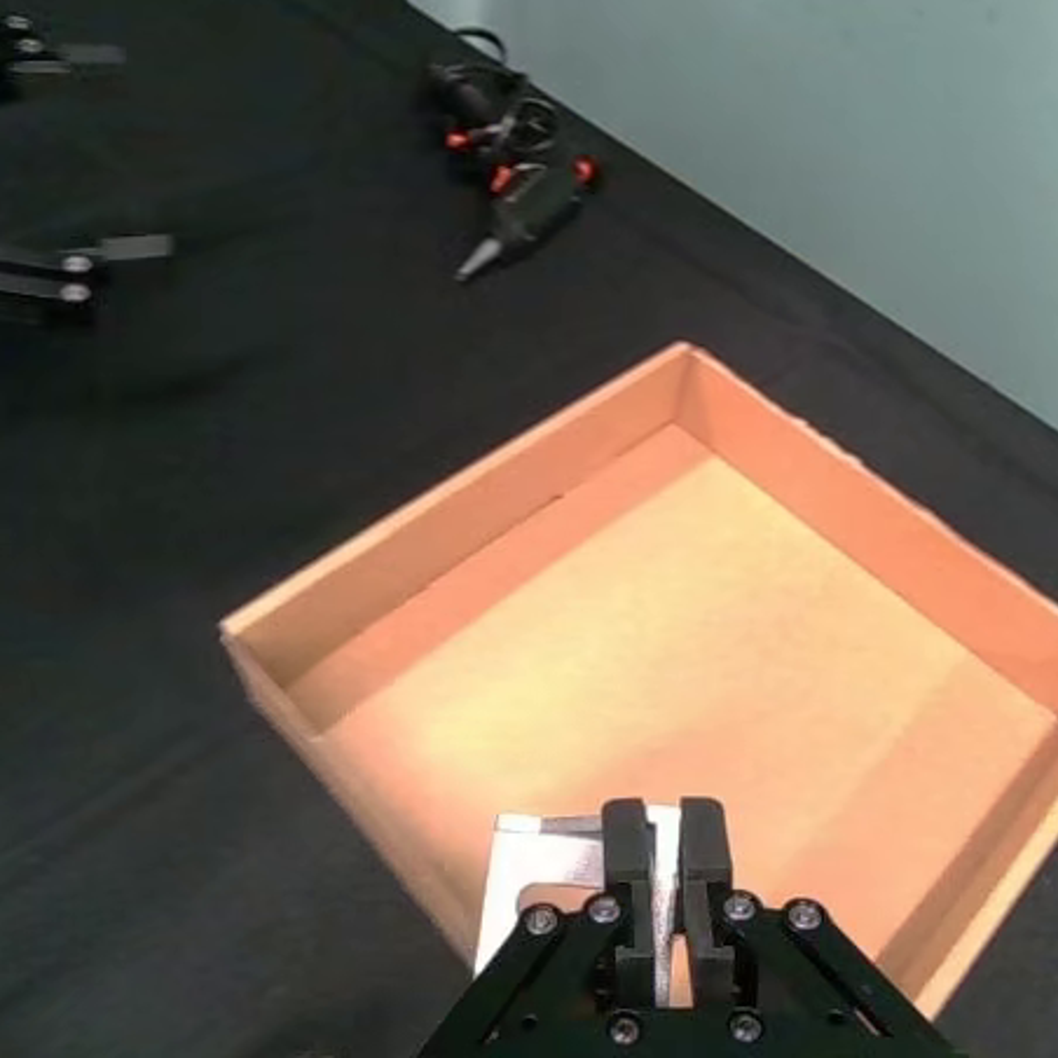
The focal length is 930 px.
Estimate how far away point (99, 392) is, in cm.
36.9
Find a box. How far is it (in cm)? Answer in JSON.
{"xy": [665, 600], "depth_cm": 32.9}
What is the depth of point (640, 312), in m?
0.435
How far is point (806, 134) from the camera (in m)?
0.769
